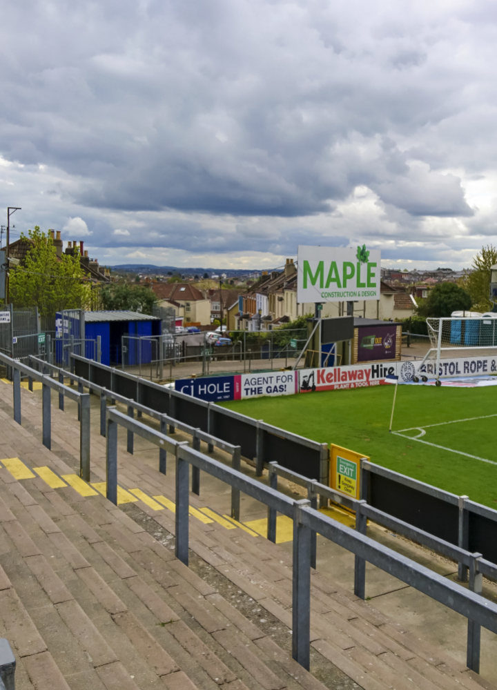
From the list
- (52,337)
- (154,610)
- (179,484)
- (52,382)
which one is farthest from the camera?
(52,337)

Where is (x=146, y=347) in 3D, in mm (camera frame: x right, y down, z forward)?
(-5502, 131, 32000)

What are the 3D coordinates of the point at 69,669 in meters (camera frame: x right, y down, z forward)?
(-1.02, 1.84, 3.36)

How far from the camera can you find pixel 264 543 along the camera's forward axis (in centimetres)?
613

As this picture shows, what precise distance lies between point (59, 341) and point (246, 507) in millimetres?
20288

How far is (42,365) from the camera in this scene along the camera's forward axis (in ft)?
44.4

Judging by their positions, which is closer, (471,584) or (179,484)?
(179,484)

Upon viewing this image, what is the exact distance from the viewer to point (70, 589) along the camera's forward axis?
4.25 metres

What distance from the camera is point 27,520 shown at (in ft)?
17.9

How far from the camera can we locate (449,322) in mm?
54219

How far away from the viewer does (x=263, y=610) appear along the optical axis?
425 centimetres

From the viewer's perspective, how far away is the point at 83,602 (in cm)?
410

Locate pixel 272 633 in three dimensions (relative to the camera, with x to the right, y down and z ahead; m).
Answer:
(0.16, 1.93, 3.97)

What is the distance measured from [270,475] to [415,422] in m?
12.3

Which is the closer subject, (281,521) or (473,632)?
(473,632)

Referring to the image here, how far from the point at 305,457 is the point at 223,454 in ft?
12.4

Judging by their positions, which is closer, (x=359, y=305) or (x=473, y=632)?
(x=473, y=632)

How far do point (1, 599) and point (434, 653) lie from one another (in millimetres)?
3074

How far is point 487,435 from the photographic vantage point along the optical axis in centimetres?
1905

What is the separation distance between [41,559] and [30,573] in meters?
0.22

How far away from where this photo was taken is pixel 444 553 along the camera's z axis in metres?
6.34

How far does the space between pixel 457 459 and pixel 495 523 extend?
27.3 ft

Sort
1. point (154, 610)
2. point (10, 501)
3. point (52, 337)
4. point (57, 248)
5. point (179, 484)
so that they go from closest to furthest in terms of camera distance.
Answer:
point (154, 610) → point (179, 484) → point (10, 501) → point (52, 337) → point (57, 248)
